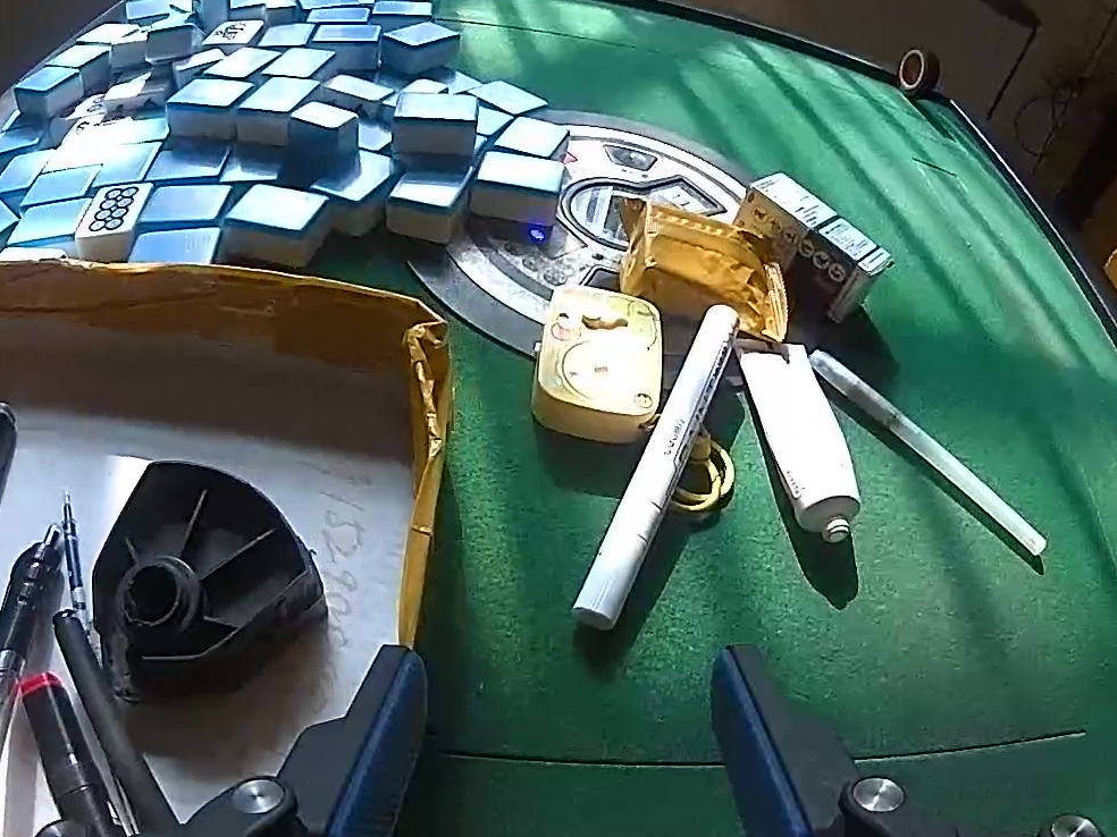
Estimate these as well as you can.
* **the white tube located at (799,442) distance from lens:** 25.3 cm
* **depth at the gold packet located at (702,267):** 28.2 cm
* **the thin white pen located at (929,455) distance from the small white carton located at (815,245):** 11.2 cm
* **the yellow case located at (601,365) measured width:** 4.6 cm
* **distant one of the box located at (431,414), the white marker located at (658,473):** The white marker
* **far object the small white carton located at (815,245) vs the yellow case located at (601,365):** The small white carton
